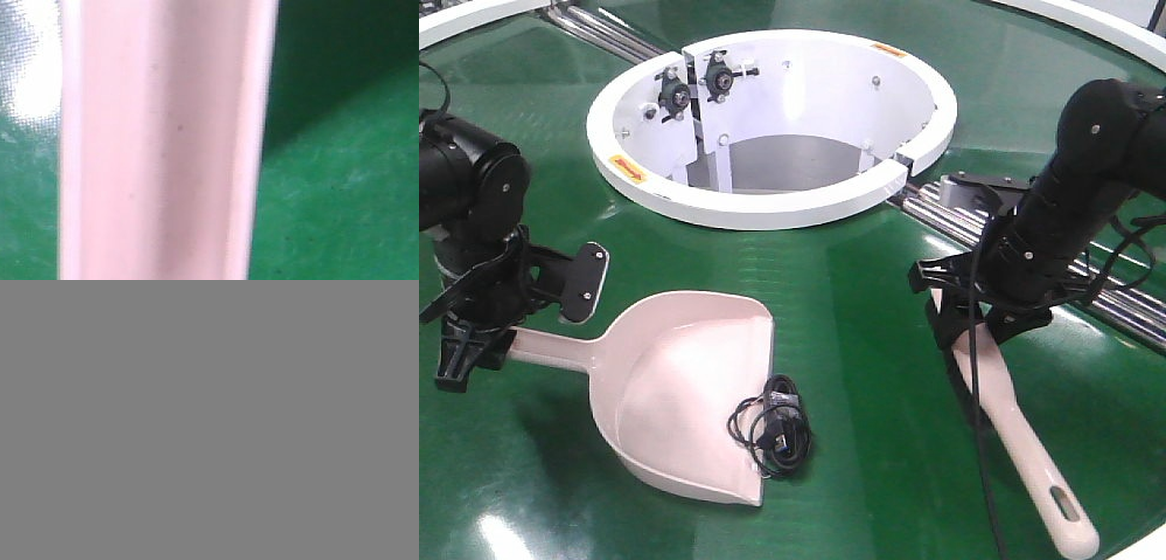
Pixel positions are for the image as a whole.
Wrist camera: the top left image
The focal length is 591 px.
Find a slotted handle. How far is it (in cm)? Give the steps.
Location: (159, 201)
Edges: (60, 248), (249, 249)
Size in pixels = √((249 − 60)² + (249 − 248)²) = 189 px
Real size ≈ 3.3 cm
Distance = focal length × real size / size in pixels = 591 × 3.3 / 189 = 10.3 cm
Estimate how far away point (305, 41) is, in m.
0.156
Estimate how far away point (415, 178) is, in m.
0.176
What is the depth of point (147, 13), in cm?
10.2
